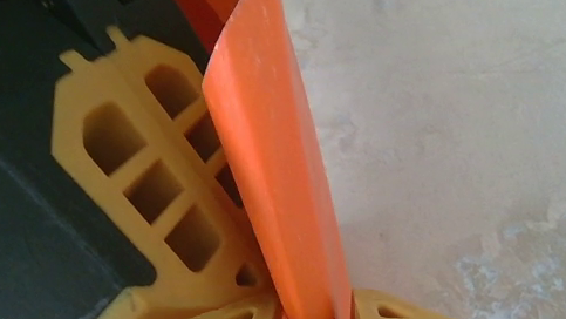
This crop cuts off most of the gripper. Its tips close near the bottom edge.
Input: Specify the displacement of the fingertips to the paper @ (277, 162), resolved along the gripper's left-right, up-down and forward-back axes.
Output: Left: 0.7 centimeters; up: 3.5 centimeters; back: 0.1 centimeters.
